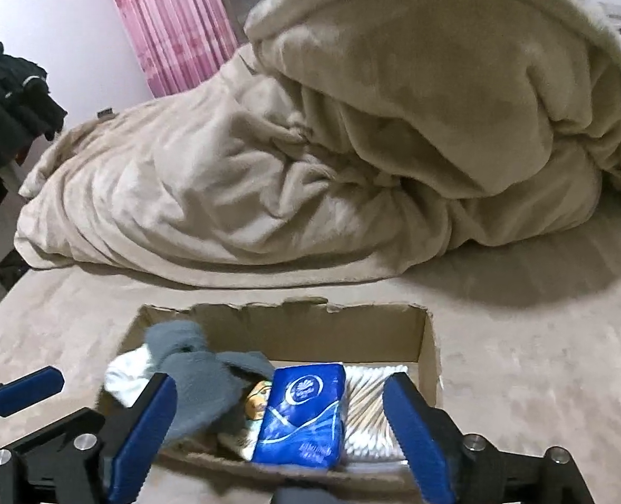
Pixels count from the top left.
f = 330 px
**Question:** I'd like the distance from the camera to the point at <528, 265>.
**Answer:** 31.7 centimeters

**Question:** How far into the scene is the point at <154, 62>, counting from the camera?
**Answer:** 226.0 centimeters

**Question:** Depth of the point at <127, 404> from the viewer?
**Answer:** 19.8 centimeters

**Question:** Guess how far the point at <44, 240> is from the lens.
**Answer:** 51.5 centimeters

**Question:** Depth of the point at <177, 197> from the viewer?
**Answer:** 34.5 centimeters

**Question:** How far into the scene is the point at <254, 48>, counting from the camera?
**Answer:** 38.7 centimeters

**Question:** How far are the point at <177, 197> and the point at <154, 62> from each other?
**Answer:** 277.5 centimeters

